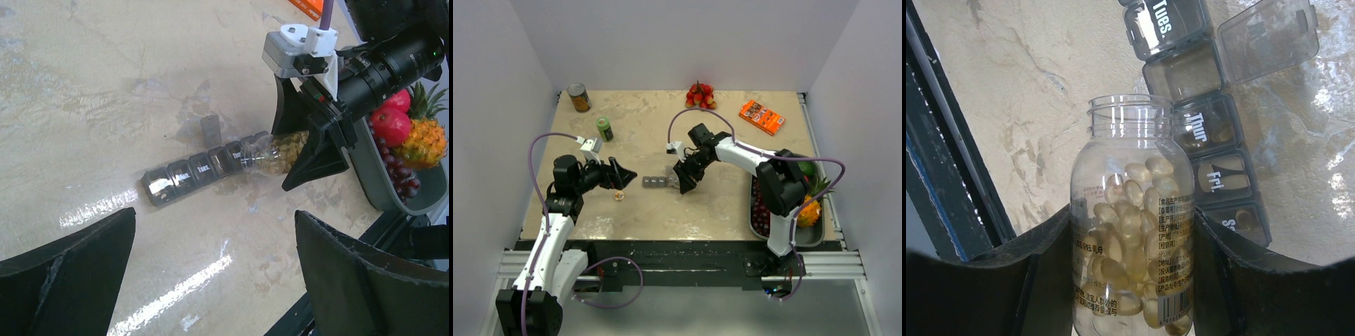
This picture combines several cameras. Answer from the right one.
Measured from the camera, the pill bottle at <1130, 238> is 0.10 meters away.
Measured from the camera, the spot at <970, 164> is 0.28 meters away.
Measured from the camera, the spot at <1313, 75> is 0.13 meters away.
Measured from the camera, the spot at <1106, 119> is 0.11 meters away.
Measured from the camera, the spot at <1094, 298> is 0.10 meters away.
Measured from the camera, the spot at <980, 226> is 0.29 meters away.
